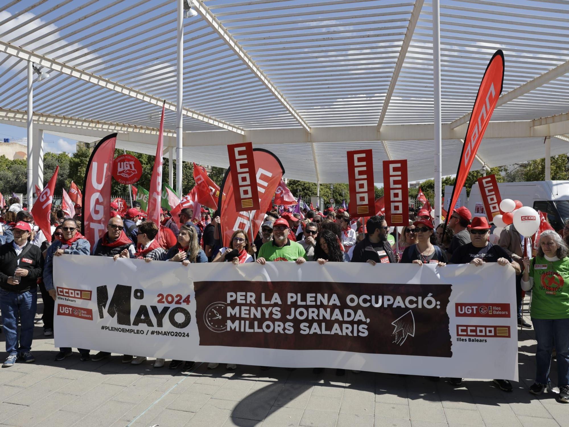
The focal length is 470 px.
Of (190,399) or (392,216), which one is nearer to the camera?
(190,399)

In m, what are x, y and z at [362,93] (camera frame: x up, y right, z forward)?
(4.53, 2.93, 17.66)

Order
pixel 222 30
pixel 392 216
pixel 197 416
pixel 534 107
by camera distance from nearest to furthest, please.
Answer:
1. pixel 197 416
2. pixel 392 216
3. pixel 222 30
4. pixel 534 107

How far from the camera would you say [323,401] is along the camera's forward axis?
4.43 m

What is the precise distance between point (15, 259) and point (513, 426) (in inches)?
215

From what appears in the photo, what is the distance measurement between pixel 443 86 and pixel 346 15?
605 centimetres

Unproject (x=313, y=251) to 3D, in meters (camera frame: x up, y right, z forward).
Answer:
(-0.51, 0.38, 6.18)

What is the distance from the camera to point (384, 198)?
19.8 feet

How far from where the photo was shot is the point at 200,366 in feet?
17.8

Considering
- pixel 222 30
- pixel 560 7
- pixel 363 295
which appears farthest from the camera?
pixel 222 30

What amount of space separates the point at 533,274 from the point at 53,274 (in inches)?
215

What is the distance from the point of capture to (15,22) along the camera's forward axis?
37.9ft

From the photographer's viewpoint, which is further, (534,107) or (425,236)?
(534,107)

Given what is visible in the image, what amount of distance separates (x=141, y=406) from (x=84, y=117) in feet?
66.5

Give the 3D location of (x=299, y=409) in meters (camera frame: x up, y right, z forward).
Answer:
(-1.79, 0.14, 4.27)

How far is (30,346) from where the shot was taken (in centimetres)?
557

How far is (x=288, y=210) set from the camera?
64.2 ft

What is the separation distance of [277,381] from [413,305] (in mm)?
1627

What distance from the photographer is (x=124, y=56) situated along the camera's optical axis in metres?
13.9

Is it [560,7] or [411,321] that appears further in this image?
[560,7]

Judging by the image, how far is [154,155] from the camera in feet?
142

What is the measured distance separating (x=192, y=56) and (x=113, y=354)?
10.4m

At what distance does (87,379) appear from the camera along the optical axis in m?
4.99
